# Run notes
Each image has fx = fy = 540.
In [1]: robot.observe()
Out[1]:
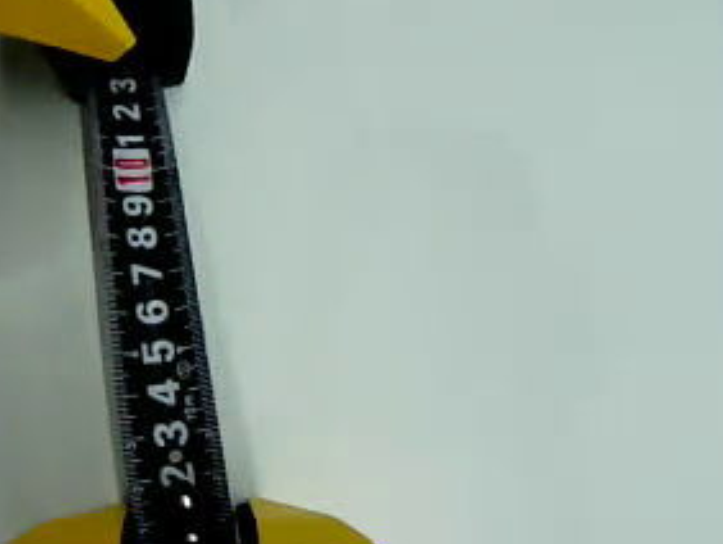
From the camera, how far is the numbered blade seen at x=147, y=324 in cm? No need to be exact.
12 centimetres
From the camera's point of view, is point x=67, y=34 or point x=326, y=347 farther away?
point x=326, y=347
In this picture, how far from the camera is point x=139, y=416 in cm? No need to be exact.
11 centimetres
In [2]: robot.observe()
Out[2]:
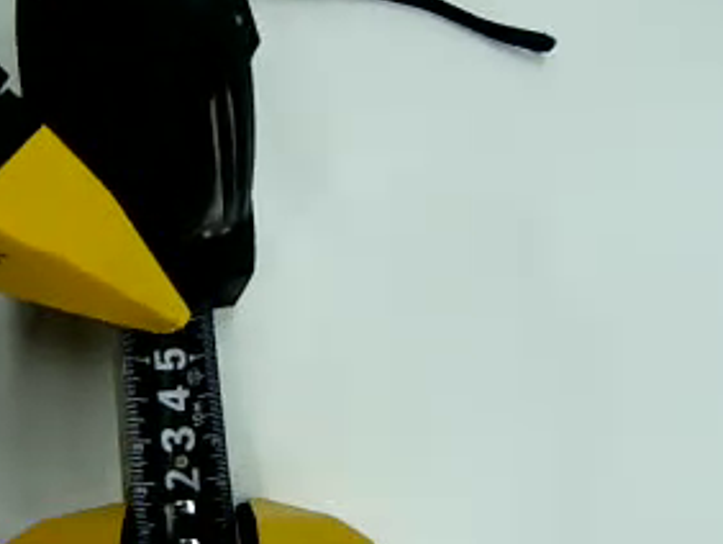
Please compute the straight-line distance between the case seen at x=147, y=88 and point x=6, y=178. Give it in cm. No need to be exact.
3 centimetres
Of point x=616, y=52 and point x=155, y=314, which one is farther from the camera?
point x=616, y=52
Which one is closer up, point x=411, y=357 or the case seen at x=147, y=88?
the case seen at x=147, y=88
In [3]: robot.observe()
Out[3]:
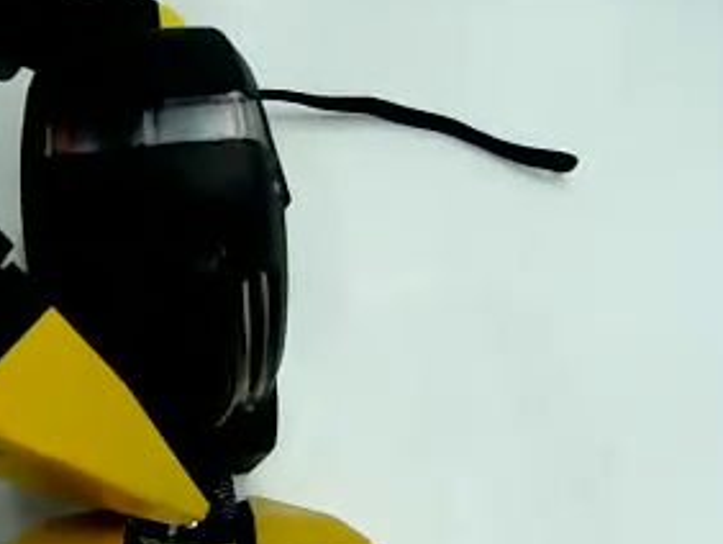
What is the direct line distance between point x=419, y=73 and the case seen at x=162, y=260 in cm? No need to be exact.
19 centimetres
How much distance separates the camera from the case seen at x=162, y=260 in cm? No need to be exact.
8 centimetres
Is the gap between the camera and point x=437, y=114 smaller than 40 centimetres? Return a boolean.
true
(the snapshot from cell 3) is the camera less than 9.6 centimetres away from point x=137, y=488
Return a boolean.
true
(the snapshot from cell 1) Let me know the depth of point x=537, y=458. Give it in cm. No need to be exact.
15 centimetres
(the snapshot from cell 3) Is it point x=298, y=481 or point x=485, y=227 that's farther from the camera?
point x=485, y=227
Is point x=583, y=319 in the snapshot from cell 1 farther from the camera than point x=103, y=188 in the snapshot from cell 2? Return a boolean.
true
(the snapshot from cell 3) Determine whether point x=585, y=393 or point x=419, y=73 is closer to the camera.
point x=585, y=393
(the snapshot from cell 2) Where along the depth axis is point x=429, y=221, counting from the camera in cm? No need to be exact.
17 centimetres
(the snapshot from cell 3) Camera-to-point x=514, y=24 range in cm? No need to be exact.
28 centimetres
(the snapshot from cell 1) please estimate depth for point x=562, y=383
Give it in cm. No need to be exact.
16 centimetres
